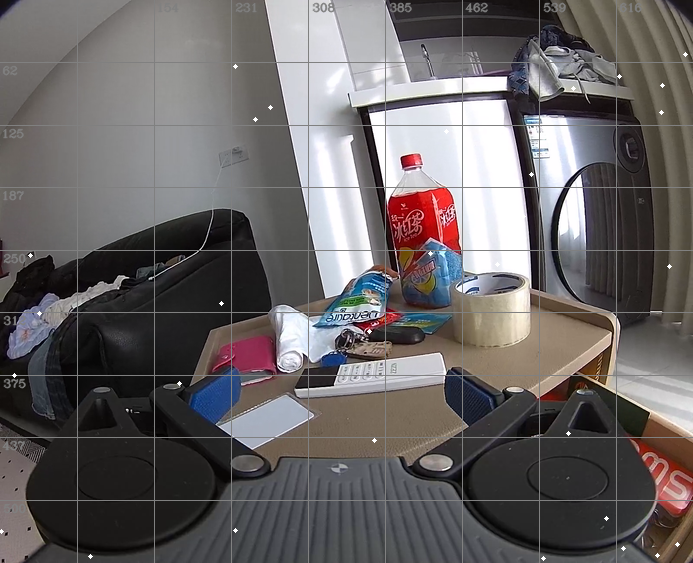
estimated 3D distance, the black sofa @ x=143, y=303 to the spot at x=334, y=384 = 71 centimeters.
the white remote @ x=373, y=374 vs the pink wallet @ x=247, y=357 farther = The pink wallet.
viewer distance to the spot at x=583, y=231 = 84 centimeters.
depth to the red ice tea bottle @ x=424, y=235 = 41 centimeters.
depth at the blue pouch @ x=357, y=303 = 47 centimeters.
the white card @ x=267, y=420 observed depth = 26 centimeters.
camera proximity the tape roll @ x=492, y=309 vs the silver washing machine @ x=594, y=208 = The tape roll.
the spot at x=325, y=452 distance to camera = 21 centimeters.
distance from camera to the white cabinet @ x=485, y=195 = 91 centimeters.
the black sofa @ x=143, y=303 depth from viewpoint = 75 centimeters.
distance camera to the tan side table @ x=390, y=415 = 24 centimeters.
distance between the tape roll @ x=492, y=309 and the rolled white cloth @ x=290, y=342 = 22 centimeters.
